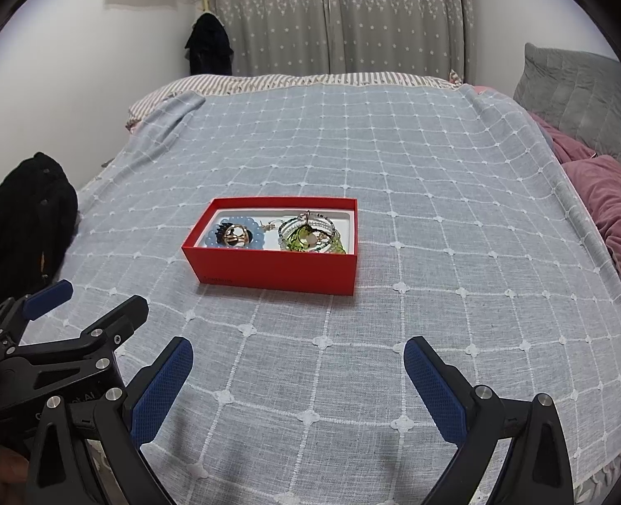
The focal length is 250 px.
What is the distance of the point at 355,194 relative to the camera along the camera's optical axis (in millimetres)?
401

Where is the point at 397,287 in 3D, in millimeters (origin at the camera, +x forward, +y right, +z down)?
(253, 91, 36)

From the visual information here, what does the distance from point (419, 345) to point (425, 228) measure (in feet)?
0.885

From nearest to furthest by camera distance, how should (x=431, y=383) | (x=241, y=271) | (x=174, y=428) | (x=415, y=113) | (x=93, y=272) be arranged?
(x=431, y=383) → (x=174, y=428) → (x=241, y=271) → (x=93, y=272) → (x=415, y=113)

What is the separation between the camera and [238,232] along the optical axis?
26.4 centimetres

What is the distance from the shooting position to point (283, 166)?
495mm

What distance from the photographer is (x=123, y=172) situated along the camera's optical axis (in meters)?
0.589

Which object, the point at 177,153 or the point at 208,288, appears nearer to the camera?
the point at 208,288

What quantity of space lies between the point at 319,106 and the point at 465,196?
1.888ft

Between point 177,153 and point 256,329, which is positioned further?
point 177,153

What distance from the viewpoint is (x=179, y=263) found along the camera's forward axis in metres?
0.299

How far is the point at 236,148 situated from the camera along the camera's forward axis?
634 millimetres

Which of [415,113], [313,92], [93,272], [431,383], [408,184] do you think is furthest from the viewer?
[313,92]

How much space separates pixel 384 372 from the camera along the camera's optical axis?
0.187 metres

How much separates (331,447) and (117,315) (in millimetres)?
168

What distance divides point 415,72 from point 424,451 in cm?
236.7

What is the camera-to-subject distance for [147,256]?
315mm

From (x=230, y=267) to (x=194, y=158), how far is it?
1.678ft

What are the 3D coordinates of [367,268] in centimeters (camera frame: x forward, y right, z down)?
(27.8, 6.3, 1.8)

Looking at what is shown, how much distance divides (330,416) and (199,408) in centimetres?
10.7

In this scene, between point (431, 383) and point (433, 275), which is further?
point (433, 275)

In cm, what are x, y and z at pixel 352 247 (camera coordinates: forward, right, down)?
(24.6, 4.1, -0.5)

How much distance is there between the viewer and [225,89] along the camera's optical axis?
862 mm
